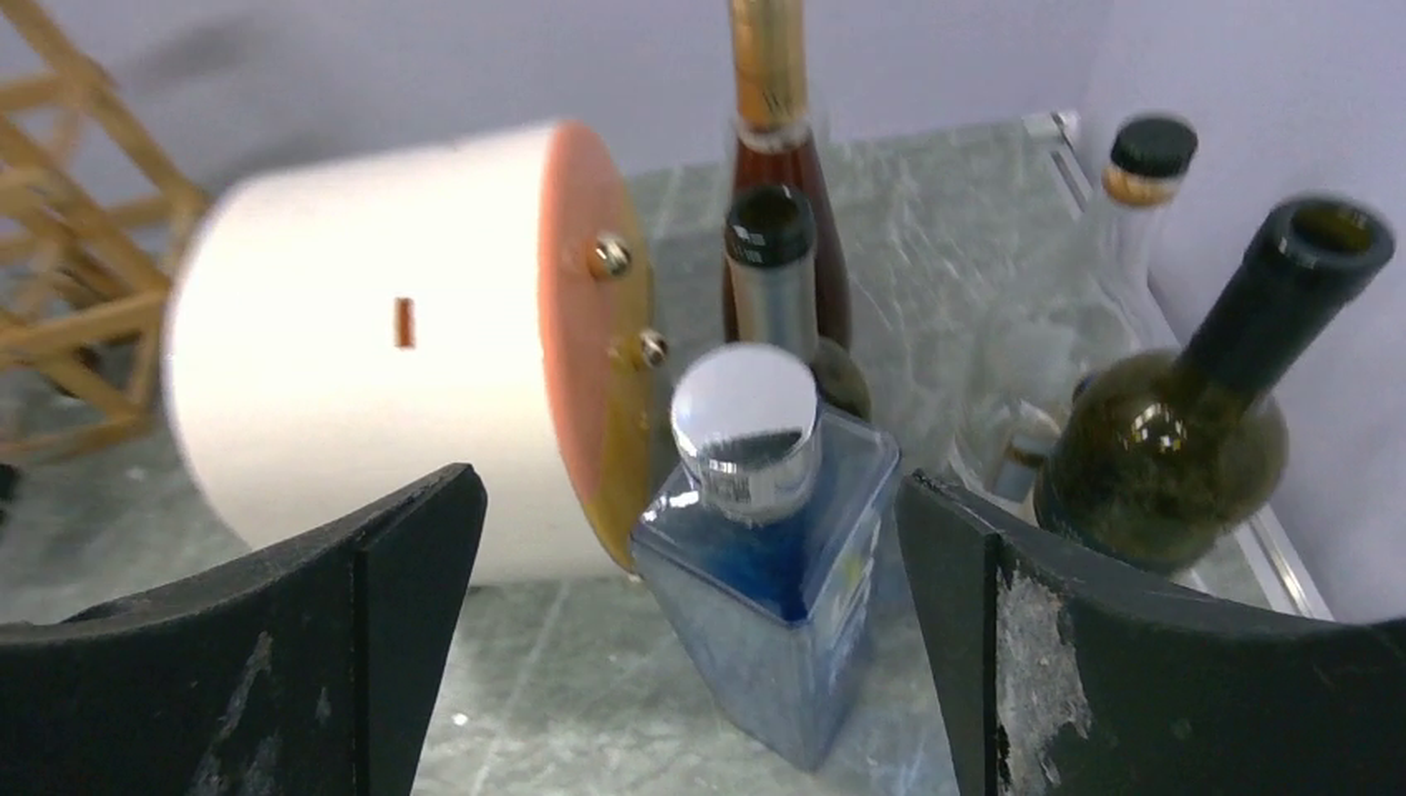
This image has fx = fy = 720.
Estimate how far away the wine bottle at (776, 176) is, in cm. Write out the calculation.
Real size ≈ 3.9 cm
Opposite edges: (734, 184), (820, 169)
Size in pixels = √((820 - 734)² + (184 - 169)²) = 87 px
Distance from the camera = focal length × real size / size in pixels = 720 × 3.9 / 87 = 32.3 cm
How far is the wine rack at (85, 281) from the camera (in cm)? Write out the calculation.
Real size ≈ 29.4 cm
Opposite edges: (103, 70), (103, 446)
Size in pixels = 446 - 70 = 376 px
Distance from the camera = focal length × real size / size in pixels = 720 × 29.4 / 376 = 56.3 cm
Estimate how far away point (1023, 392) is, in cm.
38.8
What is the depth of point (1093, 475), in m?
0.287
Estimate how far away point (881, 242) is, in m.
0.606
